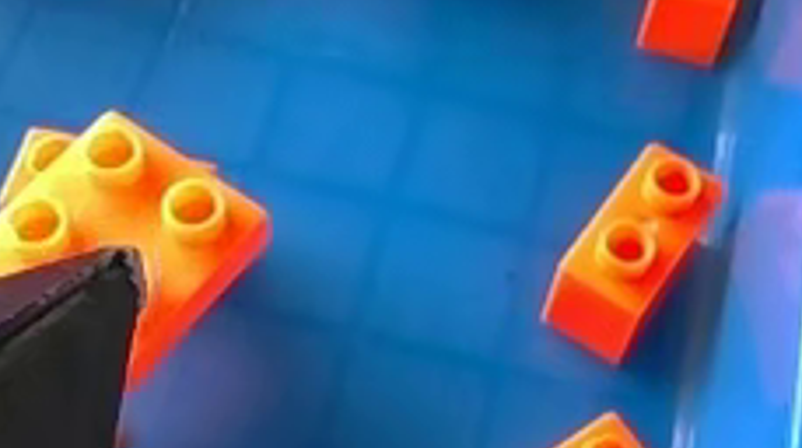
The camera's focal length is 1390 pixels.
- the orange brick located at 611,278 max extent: 3 centimeters
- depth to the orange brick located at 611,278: 22 centimeters
